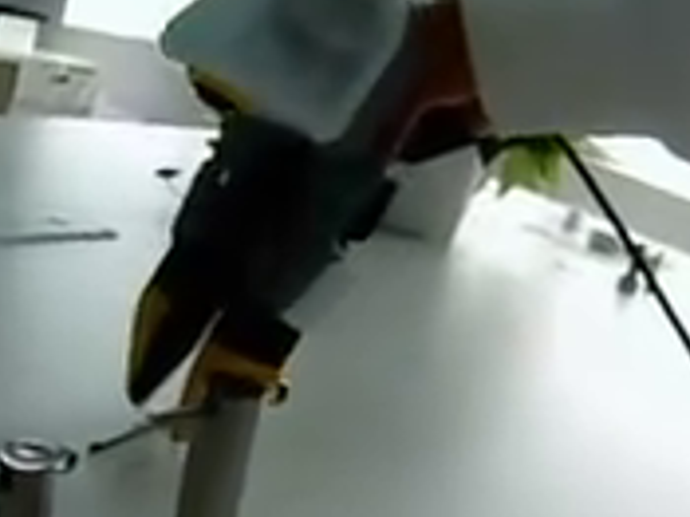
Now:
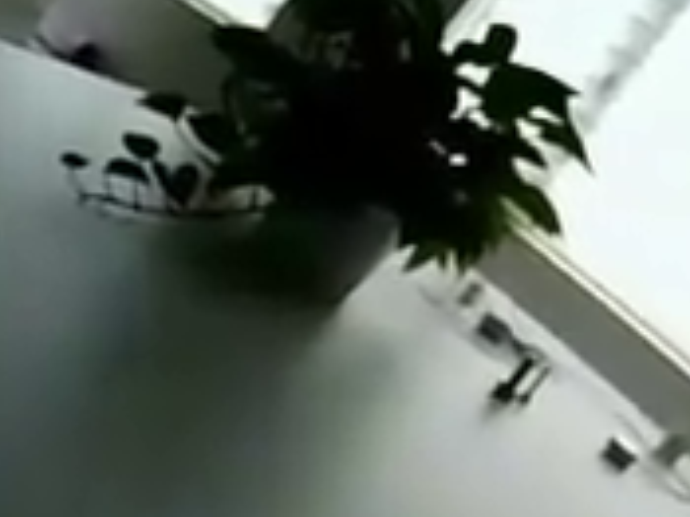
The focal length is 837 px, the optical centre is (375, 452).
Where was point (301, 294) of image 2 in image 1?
[412, 235]
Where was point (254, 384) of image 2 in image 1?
[385, 299]
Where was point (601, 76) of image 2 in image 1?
out of view
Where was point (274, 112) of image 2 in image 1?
hidden
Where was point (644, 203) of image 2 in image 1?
out of view
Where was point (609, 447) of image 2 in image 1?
out of view
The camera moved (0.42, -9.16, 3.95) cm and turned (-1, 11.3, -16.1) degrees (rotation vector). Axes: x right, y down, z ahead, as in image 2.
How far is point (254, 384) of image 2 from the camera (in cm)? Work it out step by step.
Match in image 1: (385, 299)
Lens distortion: small
Without the rotation = (385, 299) rotated by (1, -11.3, 16.1) degrees = (265, 268)
Shift in y = 268 − 384 = -116 px
Pixels from centre = 268 − 452 = -184 px
Depth = (focal length × move down − pixels from centre × move ahead) / shift = (837 × (-9.16) − (-184) × 3.95) / (-116) = (-7666.92 − (-726.8)) / (-116) = -6940.12 / (-116) = 59.8 cm
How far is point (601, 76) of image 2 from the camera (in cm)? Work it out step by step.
Match in image 1: out of view, so can't triangulate
Depth ≈ 237.7 cm
